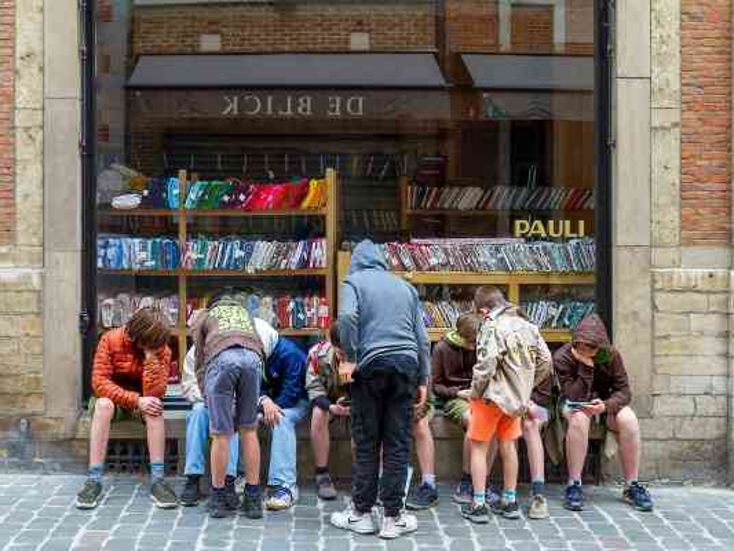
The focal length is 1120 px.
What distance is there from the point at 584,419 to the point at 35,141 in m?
4.33

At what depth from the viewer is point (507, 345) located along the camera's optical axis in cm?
701

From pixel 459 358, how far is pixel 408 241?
1.57m

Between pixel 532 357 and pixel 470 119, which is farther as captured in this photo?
pixel 470 119

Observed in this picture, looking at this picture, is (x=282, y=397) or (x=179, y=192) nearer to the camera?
(x=282, y=397)

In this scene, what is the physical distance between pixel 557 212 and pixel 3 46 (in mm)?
4338

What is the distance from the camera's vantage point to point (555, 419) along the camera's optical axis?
299 inches

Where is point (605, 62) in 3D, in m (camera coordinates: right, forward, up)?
(1.74, 8.19, 1.55)

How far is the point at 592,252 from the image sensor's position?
27.6 ft

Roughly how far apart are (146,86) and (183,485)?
334 centimetres

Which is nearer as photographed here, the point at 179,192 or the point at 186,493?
the point at 186,493

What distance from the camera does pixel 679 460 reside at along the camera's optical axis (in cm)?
800

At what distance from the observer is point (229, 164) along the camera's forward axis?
9212 mm

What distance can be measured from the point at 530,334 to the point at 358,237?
2.29m

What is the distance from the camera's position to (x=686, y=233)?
801cm

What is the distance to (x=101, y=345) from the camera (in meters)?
7.51

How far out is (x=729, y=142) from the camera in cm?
797

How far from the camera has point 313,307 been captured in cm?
886

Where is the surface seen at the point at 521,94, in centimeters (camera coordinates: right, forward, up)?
(126, 919, 148)

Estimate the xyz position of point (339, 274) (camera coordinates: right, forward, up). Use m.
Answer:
(-0.22, 8.87, 0.01)

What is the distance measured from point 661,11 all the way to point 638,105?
0.68m
